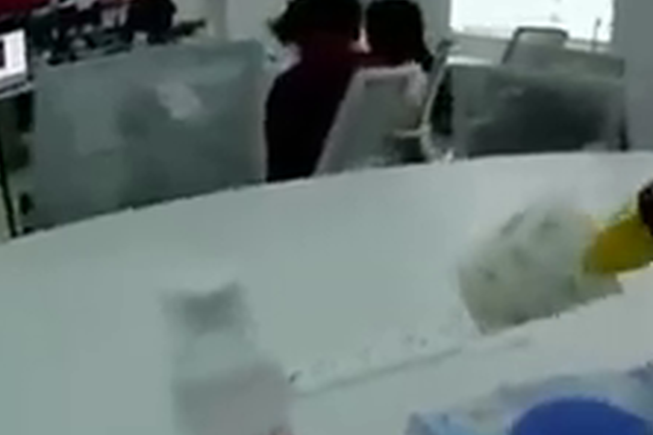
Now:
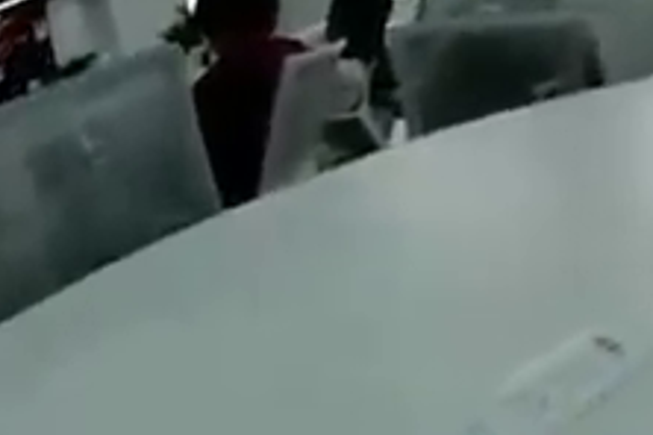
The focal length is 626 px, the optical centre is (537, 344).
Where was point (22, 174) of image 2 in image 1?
[106, 117]
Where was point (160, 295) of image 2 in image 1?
[197, 228]
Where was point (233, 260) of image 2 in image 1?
[261, 216]
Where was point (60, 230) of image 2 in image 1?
[133, 163]
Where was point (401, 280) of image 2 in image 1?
[374, 254]
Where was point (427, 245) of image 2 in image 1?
[405, 235]
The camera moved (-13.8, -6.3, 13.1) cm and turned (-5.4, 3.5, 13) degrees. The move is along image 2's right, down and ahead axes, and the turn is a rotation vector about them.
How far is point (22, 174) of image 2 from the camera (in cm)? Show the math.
Match in image 1: (106, 117)
Lens distortion: too large to triangulate
Depth ≈ 66.4 cm
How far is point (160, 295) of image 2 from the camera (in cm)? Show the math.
Match in image 1: (197, 228)
Lens distortion: too large to triangulate
Depth ≈ 60.1 cm
